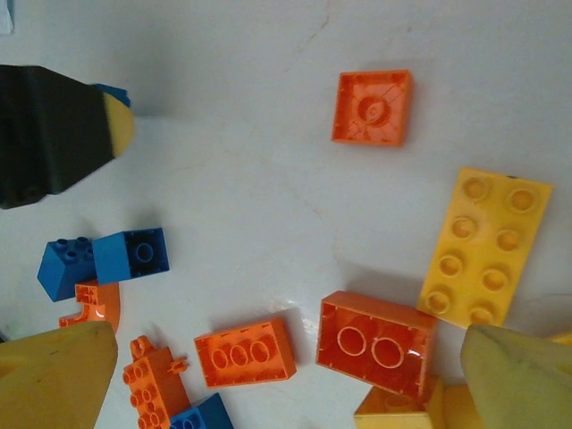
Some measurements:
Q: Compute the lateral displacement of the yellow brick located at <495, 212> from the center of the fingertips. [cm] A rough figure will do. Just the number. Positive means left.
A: -8
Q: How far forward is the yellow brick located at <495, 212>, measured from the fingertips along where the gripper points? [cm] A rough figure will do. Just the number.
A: 5
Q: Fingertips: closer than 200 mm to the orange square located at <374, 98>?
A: Yep.
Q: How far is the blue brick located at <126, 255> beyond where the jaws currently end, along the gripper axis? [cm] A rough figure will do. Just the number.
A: 12
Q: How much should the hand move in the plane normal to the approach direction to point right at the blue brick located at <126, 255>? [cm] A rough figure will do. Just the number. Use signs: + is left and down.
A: (10, 5)
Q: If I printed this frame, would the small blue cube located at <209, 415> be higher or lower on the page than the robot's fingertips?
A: Lower.
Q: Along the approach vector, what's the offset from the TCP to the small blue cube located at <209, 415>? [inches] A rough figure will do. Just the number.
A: 3
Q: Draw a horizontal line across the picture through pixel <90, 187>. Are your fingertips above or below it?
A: Below.
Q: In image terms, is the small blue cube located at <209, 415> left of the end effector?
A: Yep.
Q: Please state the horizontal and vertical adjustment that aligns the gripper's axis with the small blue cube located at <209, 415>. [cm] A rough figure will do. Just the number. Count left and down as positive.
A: (5, 14)
